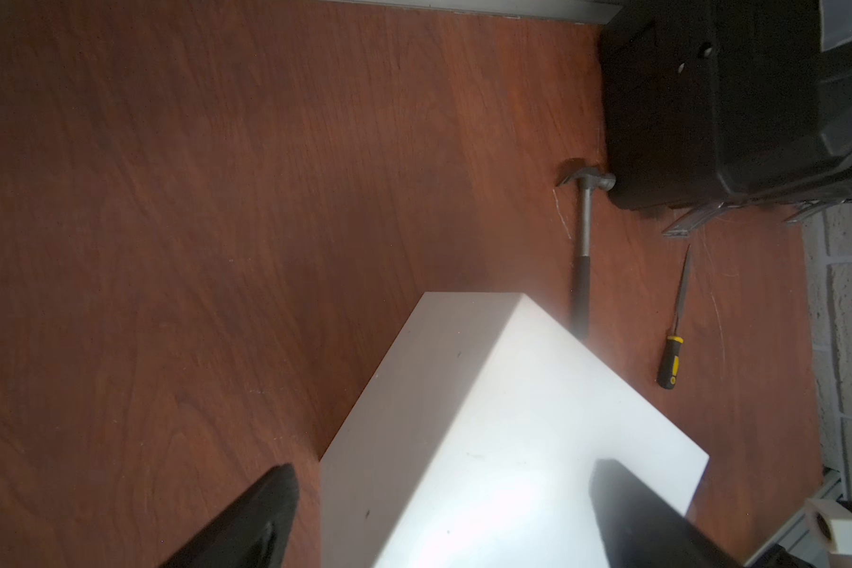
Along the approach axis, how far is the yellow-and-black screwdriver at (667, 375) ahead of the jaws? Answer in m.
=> around 0.24 meters
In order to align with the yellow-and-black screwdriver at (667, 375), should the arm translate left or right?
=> right
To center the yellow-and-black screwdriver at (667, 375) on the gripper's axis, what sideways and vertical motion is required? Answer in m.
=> right by 0.27 meters and down by 0.18 meters
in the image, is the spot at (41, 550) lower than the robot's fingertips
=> yes
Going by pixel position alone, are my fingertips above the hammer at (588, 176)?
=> no
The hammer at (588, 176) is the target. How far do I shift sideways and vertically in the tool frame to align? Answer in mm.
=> right by 148 millimeters and up by 36 millimeters
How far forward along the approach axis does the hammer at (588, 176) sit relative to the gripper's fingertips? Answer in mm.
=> around 287 millimeters
